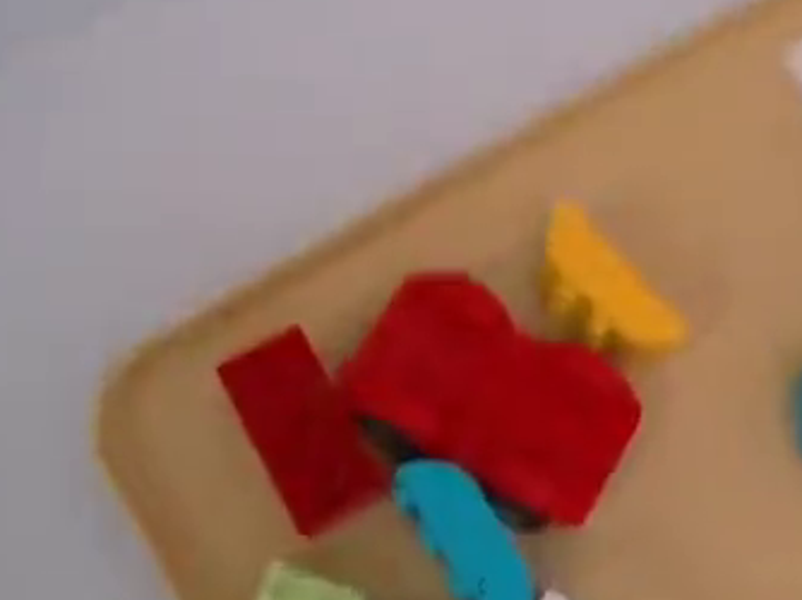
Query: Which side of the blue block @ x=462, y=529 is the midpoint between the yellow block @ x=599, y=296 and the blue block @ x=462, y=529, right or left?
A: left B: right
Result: B
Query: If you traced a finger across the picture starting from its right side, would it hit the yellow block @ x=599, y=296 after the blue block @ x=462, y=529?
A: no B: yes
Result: A
